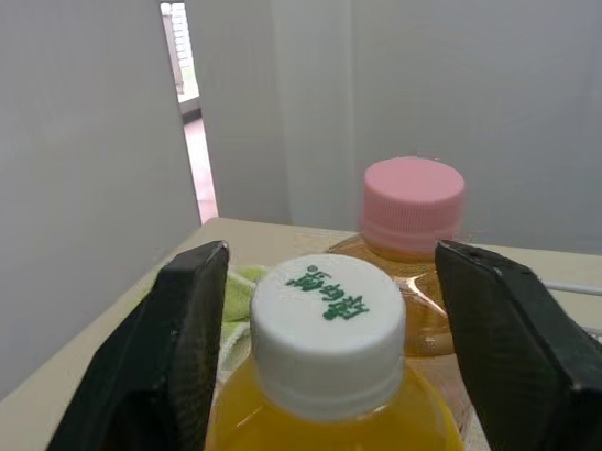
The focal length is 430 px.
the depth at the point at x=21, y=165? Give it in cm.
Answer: Looks like 56cm.
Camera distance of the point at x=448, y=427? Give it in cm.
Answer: Estimated at 10cm.
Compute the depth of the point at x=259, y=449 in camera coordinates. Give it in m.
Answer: Somewhere near 0.09m.
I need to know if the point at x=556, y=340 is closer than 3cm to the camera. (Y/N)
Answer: N.
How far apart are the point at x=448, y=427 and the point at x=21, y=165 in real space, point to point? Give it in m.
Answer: approx 0.62m
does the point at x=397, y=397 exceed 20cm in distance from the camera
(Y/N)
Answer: N.
